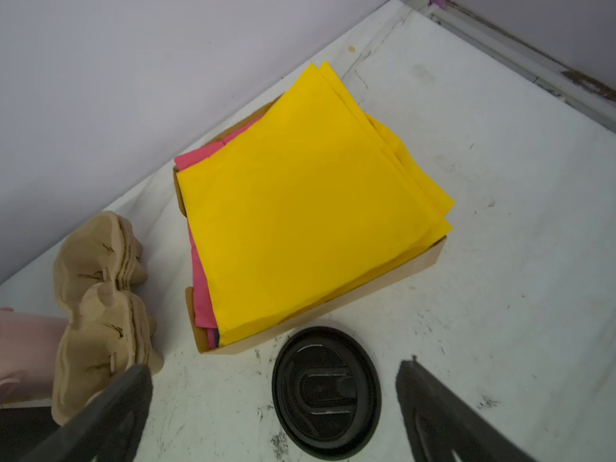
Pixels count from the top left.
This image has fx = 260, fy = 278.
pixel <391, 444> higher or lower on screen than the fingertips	lower
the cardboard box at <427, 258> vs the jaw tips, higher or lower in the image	higher
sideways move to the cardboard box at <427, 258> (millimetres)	right by 121
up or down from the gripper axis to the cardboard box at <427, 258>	down
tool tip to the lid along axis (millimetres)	73
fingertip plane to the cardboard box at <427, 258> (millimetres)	105
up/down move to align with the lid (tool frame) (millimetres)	down by 111
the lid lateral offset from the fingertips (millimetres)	right by 46
